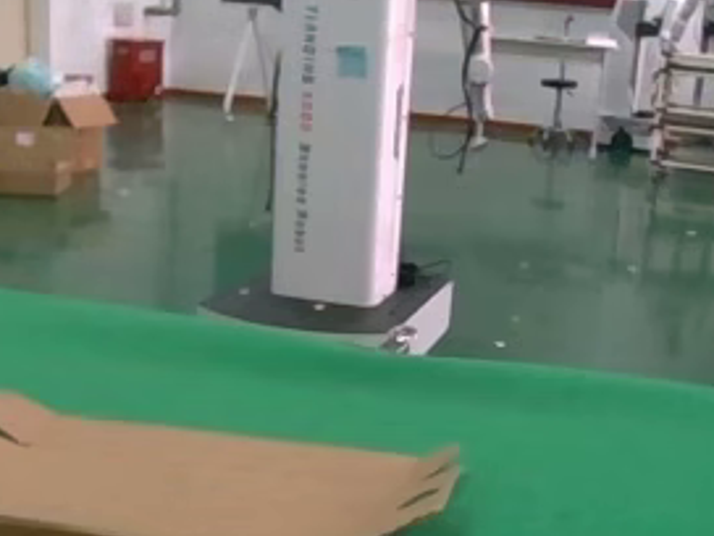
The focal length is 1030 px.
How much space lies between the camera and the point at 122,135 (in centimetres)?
641.0

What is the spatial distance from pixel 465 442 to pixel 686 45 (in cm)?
581.6

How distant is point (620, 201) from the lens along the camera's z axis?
5277 millimetres

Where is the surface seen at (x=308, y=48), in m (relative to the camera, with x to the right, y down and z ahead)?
(-0.110, -0.529, 2.549)

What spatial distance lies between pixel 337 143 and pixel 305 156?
0.293 feet

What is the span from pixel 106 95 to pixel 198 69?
641 mm

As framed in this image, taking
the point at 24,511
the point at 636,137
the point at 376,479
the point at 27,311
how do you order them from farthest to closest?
the point at 636,137 → the point at 27,311 → the point at 376,479 → the point at 24,511

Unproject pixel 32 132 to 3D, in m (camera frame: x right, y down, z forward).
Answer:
(-1.487, -0.626, 5.068)

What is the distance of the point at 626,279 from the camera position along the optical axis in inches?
156.07

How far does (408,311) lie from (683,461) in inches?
80.48

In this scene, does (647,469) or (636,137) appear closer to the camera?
(647,469)

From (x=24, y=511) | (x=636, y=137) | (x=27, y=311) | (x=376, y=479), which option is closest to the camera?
(x=24, y=511)

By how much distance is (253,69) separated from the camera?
7.173 m

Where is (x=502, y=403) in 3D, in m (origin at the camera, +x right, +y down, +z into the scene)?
(0.107, 0.099, 0.743)

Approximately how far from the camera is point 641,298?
374.4 centimetres

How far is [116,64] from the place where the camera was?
23.436 ft

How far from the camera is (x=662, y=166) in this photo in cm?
603.4

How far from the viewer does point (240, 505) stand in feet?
1.804

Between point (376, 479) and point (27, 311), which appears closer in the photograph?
point (376, 479)

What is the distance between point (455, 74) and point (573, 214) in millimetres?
1715

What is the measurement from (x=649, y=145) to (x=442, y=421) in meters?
5.888

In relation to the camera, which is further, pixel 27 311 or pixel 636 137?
pixel 636 137

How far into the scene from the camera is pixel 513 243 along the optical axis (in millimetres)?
4403
